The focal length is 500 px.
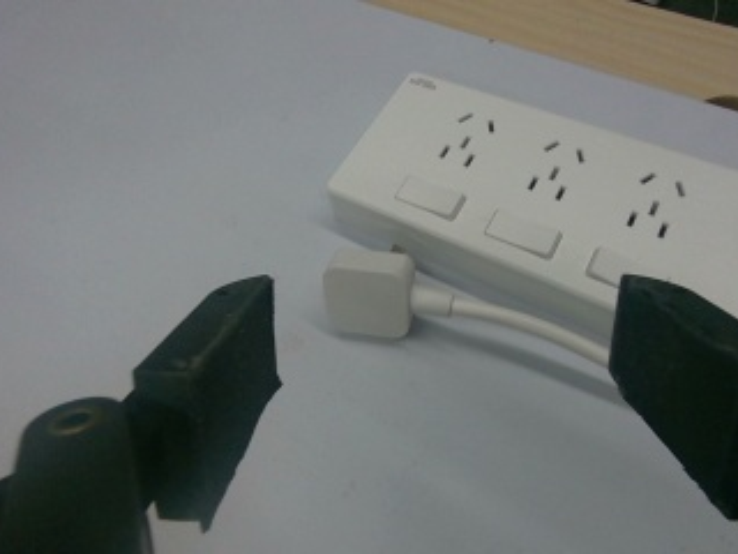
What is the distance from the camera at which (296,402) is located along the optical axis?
214 mm

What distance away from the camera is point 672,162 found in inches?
8.30

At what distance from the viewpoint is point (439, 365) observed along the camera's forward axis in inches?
8.32

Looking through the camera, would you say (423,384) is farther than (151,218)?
No

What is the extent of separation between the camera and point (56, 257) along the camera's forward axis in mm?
274

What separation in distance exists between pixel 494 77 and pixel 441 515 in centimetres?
23.4

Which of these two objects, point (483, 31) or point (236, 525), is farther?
point (483, 31)

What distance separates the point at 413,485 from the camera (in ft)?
0.627

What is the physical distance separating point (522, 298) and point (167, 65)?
0.279 m

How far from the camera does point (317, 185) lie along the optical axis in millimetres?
269

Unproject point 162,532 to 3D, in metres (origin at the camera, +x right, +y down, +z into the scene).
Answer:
(-0.080, 0.099, 0.199)

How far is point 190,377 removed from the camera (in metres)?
0.068

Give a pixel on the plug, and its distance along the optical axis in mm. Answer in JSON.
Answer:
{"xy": [370, 292], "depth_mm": 203}

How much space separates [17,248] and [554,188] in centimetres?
28.1

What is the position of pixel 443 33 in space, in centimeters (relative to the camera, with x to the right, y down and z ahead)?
(4.8, -15.3, 31.2)

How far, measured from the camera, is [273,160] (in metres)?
0.283

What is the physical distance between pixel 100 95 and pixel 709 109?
1.191 feet

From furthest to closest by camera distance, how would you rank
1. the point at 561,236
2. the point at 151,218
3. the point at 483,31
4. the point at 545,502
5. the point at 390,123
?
the point at 483,31, the point at 151,218, the point at 390,123, the point at 561,236, the point at 545,502

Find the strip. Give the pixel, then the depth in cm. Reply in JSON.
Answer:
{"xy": [603, 218], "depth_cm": 20.4}
